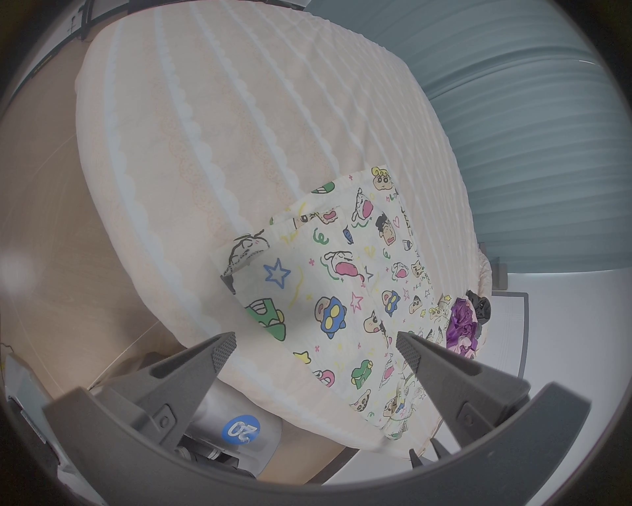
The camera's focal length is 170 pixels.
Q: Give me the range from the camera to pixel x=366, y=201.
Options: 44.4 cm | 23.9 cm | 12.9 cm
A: 23.9 cm
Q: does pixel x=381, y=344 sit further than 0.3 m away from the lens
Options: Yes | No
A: No
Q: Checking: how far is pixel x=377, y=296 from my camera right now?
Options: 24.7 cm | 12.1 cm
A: 24.7 cm
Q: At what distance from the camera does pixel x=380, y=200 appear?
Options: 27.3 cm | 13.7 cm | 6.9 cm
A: 27.3 cm
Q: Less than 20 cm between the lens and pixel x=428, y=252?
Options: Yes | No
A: No
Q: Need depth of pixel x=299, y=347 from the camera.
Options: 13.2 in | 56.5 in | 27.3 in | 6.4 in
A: 6.4 in
